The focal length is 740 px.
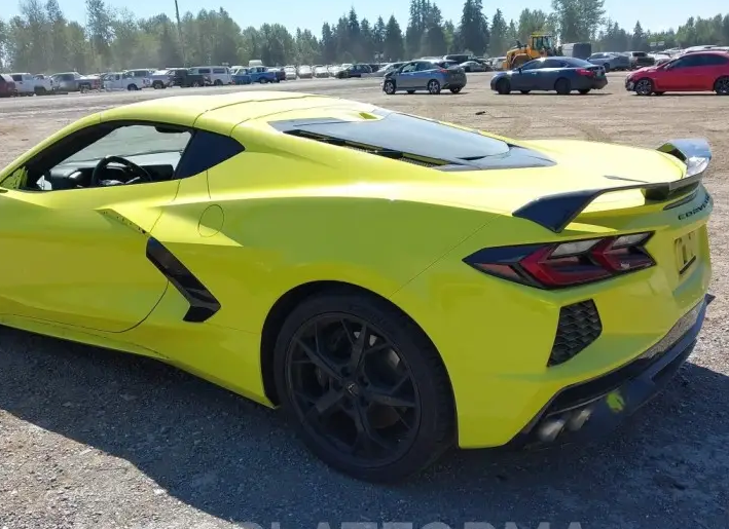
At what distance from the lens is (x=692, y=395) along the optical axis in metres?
3.65

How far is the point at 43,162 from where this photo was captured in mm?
4138

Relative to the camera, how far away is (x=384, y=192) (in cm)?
277

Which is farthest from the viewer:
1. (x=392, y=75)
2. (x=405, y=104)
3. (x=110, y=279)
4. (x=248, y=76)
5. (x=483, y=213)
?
(x=248, y=76)

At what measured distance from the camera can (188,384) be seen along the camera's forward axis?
3.92 m

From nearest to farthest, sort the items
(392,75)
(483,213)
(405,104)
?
(483,213) < (405,104) < (392,75)

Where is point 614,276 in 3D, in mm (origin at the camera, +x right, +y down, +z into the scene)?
(847, 43, 2547)

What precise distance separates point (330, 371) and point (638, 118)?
1589 cm

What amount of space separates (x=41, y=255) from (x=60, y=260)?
0.56ft

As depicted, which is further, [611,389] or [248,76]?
[248,76]

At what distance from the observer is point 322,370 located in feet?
9.70

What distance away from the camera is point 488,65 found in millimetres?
65687

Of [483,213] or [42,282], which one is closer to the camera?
[483,213]

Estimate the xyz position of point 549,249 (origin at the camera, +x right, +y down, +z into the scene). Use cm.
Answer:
(60, -5, 244)

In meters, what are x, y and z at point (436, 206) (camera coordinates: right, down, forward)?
(0.25, -0.20, 2.61)

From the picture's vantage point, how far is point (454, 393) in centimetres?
261

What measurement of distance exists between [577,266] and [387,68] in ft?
207

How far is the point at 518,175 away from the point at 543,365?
0.86 metres

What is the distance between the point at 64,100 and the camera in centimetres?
4184

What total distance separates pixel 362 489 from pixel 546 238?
1.25m

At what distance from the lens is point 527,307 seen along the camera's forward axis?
95.5 inches

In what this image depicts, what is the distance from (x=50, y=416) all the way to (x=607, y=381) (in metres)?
2.64
